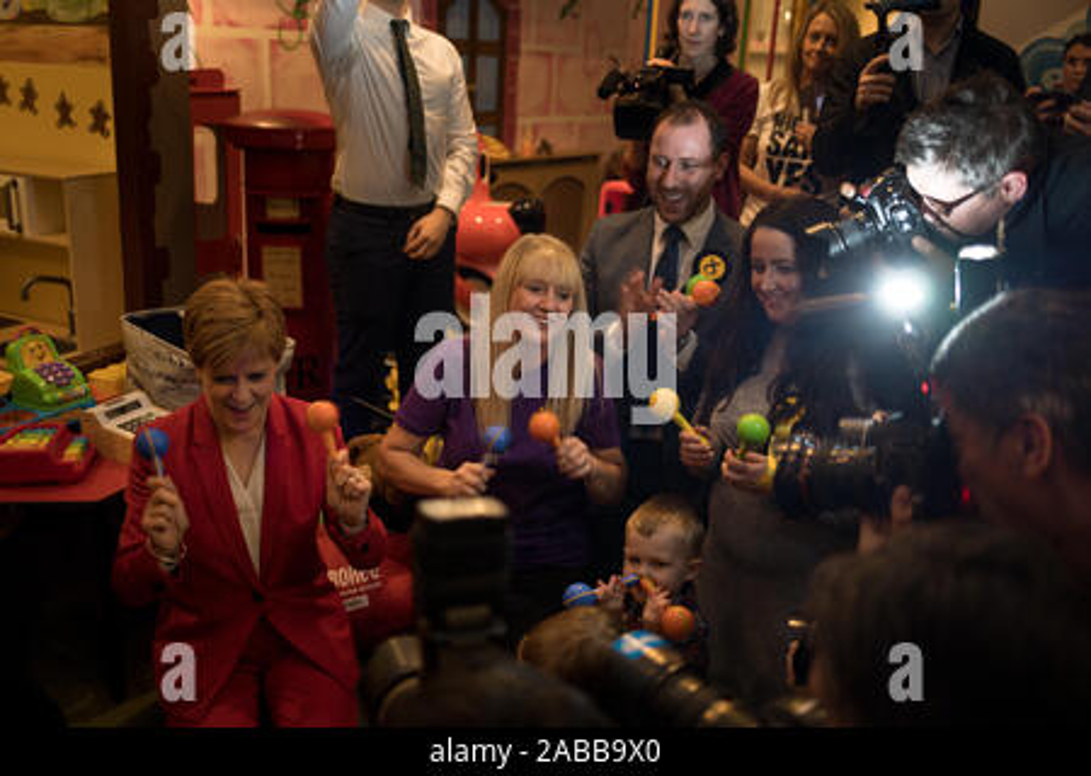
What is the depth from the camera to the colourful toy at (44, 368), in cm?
254.1
